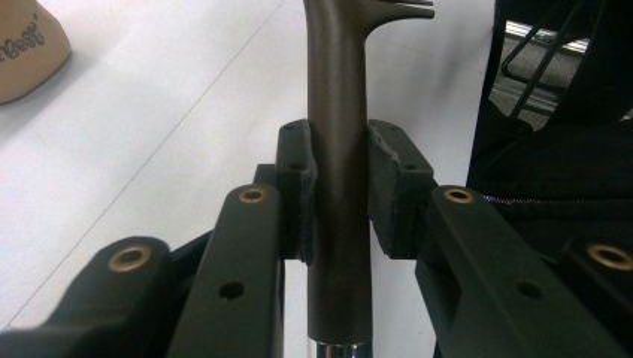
[request] What is the depth value of the point at x=417, y=35? No need to be exact.
[reply] Roughly 30 centimeters
[request] Which is nearer to us in this shot, the point at x=481, y=266 or the cup at x=26, y=48?
[reply] The point at x=481, y=266
[request] Tell me if the point at x=626, y=142 is farther away than the point at x=463, y=297. Yes or no?
[reply] Yes
[request] Depth estimate for the point at x=208, y=176, please. No need to be exact.
[reply] Roughly 21 centimeters
[request] which is deeper the point at x=100, y=82 or the point at x=326, y=160
[reply] The point at x=100, y=82
